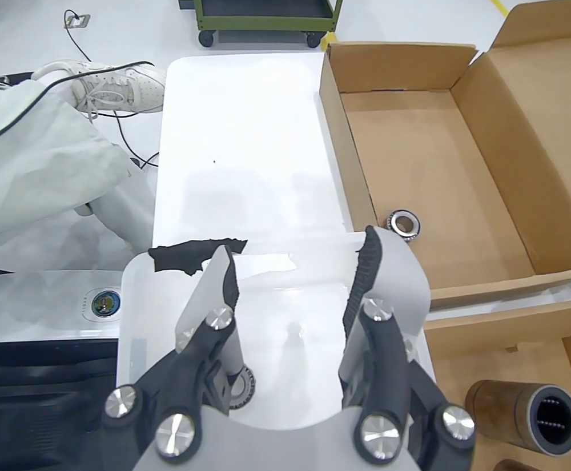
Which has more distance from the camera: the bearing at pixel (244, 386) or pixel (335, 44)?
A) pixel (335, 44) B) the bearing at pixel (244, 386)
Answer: A
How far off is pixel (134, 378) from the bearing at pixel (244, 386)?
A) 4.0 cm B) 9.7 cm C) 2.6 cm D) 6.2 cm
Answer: B
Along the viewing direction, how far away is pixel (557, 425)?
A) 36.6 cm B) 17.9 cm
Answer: B
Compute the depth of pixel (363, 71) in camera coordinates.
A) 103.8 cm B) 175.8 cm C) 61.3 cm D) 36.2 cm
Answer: D
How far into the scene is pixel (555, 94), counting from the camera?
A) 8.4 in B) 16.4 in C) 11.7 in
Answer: C
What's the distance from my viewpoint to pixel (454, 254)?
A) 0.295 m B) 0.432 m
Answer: A
